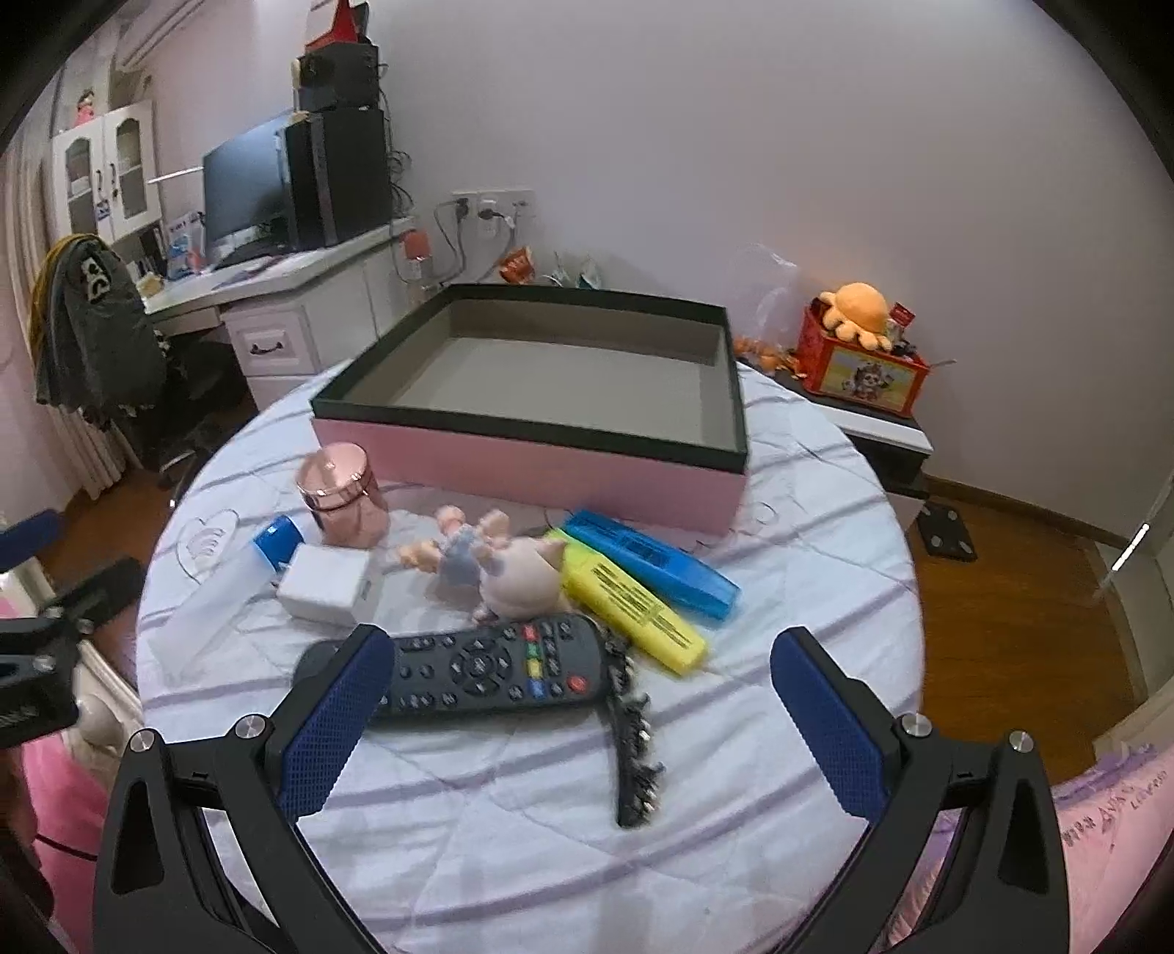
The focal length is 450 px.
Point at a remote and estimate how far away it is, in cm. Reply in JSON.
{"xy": [548, 660], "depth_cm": 18.4}
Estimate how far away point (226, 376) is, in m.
1.123
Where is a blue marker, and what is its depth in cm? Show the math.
Pixel: (679, 577)
Opposite edges: (639, 581), (661, 542)
Span in pixels = √((661 − 639)² + (581 − 542)²) = 45 px
Real span ≈ 2.4 cm
Distance = focal length × real span ÷ span in pixels = 450 × 2.4 ÷ 45 = 24.0 cm
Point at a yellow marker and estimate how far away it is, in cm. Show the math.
Pixel: (593, 581)
Opposite edges: (606, 621), (636, 580)
Span in pixels = √((636 − 606)² + (621 − 580)²) = 51 px
Real span ≈ 2.5 cm
Distance = focal length × real span ÷ span in pixels = 450 × 2.5 ÷ 51 = 22.1 cm
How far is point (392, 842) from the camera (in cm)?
13.3
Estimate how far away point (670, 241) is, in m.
1.025
